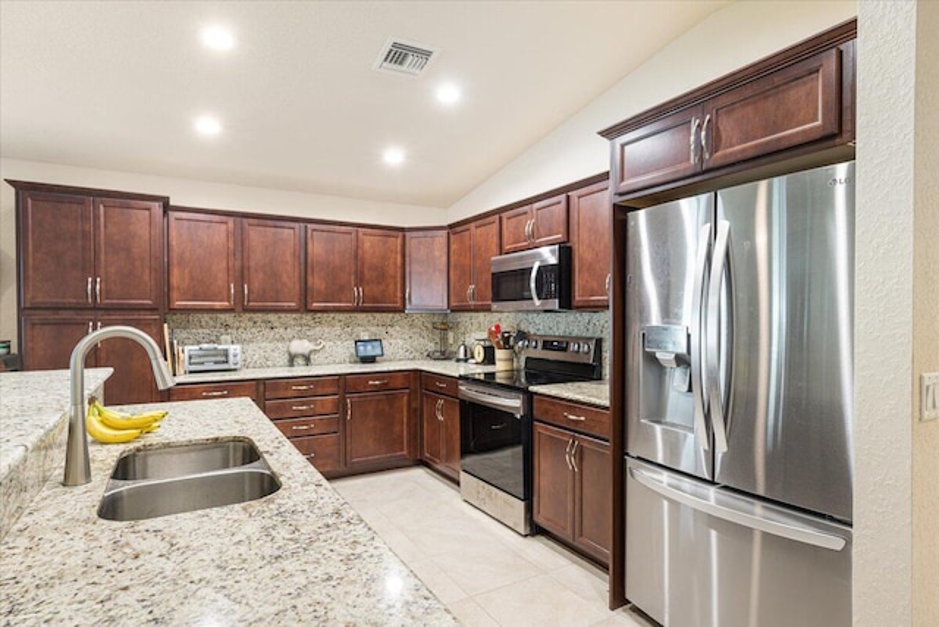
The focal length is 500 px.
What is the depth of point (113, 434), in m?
1.740
